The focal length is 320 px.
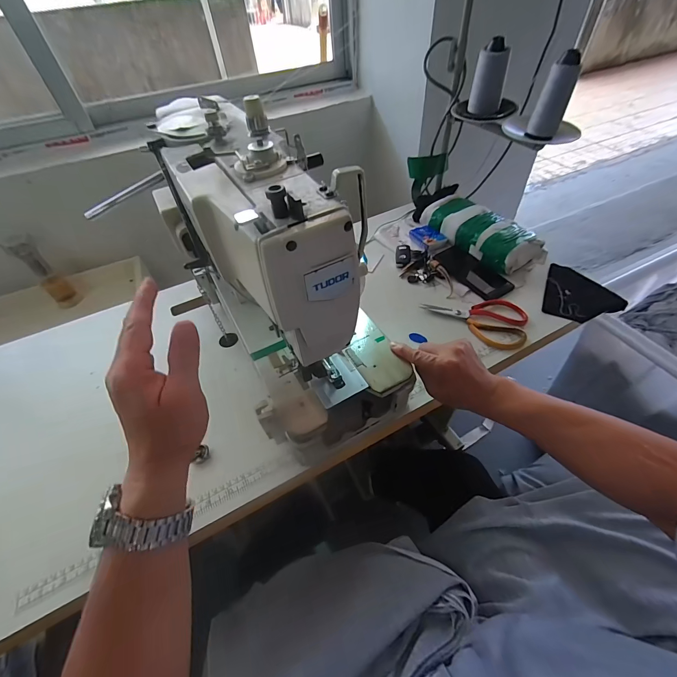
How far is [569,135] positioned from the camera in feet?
1.80

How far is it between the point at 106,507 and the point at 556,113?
0.79m

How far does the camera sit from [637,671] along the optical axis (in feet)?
0.81

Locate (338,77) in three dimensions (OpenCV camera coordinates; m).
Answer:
(-0.001, -0.878, 1.088)

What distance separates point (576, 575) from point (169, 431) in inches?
25.34

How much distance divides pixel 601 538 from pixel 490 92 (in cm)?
79.4

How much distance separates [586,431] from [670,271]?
0.95m

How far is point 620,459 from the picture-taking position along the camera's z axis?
1.105ft

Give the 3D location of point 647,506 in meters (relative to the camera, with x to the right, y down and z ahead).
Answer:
(0.316, 0.172, 0.330)

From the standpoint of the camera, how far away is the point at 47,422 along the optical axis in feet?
2.32

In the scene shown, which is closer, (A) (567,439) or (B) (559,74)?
(A) (567,439)

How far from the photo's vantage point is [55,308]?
3.047 feet

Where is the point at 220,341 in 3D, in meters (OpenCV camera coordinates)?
(-0.229, 0.006, 0.627)

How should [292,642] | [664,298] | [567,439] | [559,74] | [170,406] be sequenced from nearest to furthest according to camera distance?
1. [170,406]
2. [567,439]
3. [292,642]
4. [559,74]
5. [664,298]

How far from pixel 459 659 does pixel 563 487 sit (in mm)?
351

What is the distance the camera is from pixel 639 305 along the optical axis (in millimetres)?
973

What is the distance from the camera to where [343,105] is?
3.267ft

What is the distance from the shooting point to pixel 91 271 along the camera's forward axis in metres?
0.96

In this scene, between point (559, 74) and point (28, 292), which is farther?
point (28, 292)

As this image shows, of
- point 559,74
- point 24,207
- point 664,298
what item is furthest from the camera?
point 664,298

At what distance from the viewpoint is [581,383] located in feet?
3.39

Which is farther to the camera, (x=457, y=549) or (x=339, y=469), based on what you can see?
(x=339, y=469)

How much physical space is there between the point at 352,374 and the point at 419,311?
0.896ft
